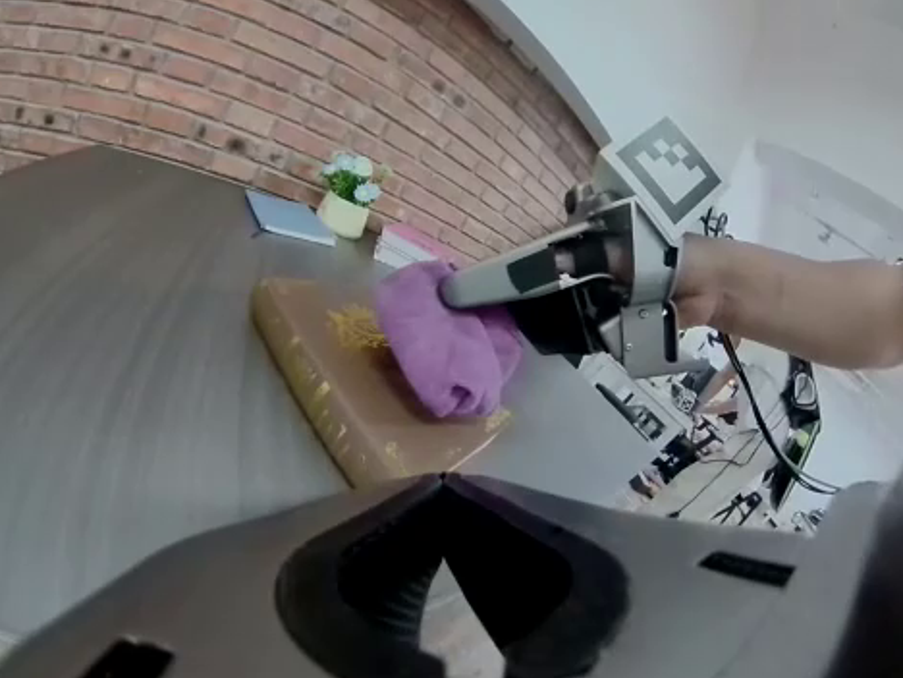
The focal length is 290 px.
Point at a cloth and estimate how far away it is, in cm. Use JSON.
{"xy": [458, 358], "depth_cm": 17.4}
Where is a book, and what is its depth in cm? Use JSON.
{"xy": [321, 331], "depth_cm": 21.9}
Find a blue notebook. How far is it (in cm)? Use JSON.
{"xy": [286, 217], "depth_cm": 51.7}
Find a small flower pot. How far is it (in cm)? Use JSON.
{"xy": [346, 217], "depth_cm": 61.1}
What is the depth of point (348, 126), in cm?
61.5
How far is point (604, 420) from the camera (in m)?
0.529
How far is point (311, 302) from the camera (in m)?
0.245
